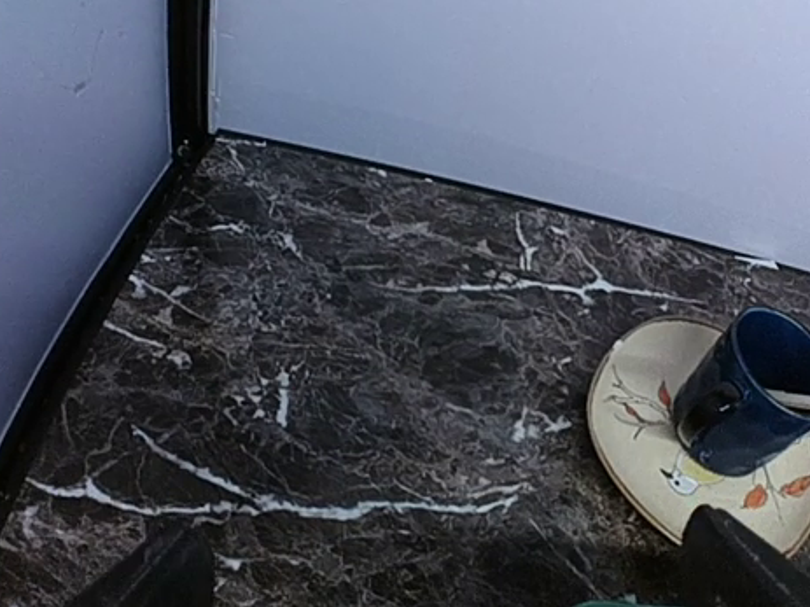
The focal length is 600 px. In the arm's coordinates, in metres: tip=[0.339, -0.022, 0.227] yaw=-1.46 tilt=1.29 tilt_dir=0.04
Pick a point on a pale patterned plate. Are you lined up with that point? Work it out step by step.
Pale patterned plate: at (777, 499)
Going straight down, the gripper lands: below the picture
Gap right in the picture ≈ 0.288 m
Gap up in the picture ≈ 0.109 m
Picture right, in the arm's axes = (cos(yaw), sin(yaw)) = (cos(-1.46), sin(-1.46)) = (0.111, -0.994)
Picture up, in the arm's axes = (-sin(yaw), cos(yaw)) = (0.994, 0.111)
Move = gap right · picture right + gap up · picture up = 0.288 · (0.111, -0.994) + 0.109 · (0.994, 0.111) = (0.140, -0.274) m
Goal = tip + move = (0.339, -0.022) + (0.140, -0.274) = (0.479, -0.296) m
Length of the move = √(0.140² + (-0.274)²) = 0.308 m
Lined up (within 0.02 m)? 0.308 ≥ 0.02, so no
